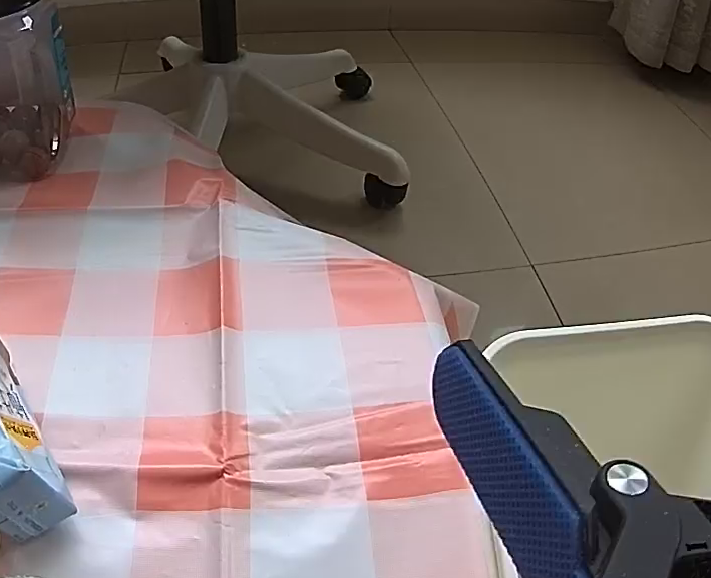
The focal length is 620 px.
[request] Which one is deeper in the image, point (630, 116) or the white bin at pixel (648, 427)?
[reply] point (630, 116)
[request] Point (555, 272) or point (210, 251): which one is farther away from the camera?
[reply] point (555, 272)
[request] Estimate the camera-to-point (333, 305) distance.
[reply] 0.384 m
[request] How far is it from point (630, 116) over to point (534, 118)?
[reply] 0.245 m
